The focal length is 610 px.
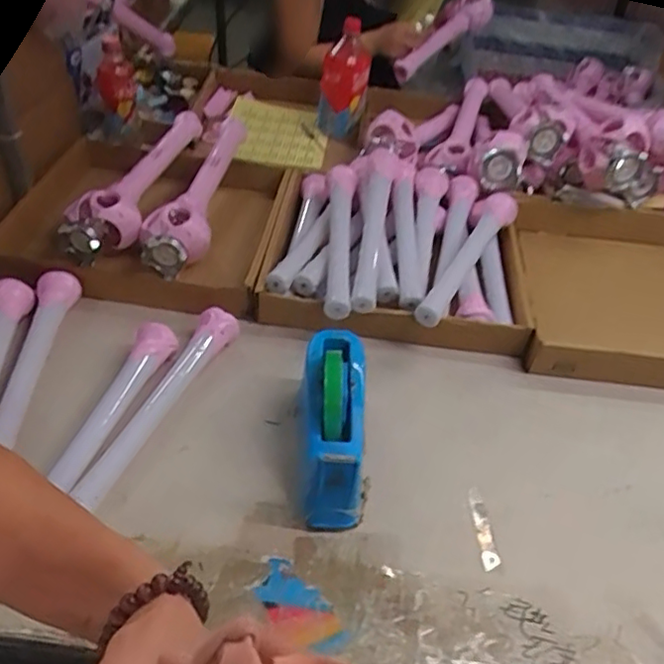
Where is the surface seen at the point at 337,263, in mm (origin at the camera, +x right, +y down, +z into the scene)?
(8, -98, 872)

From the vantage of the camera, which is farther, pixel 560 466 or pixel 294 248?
pixel 294 248

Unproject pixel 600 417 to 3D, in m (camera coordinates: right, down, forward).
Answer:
(0.347, 0.111, 0.792)

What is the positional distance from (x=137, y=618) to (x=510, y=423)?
1.911 feet

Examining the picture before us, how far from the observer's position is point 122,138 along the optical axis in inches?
47.51

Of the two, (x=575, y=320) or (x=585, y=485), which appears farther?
(x=575, y=320)

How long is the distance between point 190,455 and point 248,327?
0.23 m

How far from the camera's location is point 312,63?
155.6cm

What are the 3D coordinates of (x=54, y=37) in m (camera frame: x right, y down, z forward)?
(-0.443, -0.470, 0.976)

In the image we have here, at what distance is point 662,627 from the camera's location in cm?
58.9

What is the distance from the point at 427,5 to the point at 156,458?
1.49 meters

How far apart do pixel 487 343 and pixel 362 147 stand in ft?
1.76

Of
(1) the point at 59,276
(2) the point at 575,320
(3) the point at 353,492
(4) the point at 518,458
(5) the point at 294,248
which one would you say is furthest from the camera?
(2) the point at 575,320

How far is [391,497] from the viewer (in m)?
0.67

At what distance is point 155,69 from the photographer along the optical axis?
4.853 feet

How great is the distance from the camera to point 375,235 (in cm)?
92.7

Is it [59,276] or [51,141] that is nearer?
[59,276]

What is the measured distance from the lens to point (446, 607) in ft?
1.89

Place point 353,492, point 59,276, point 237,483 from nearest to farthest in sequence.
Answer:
point 353,492, point 237,483, point 59,276

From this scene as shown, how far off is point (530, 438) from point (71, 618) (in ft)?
1.92

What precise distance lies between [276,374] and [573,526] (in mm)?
392

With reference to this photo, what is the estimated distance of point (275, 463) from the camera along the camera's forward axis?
2.281 ft

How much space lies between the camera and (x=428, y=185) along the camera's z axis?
43.17 inches
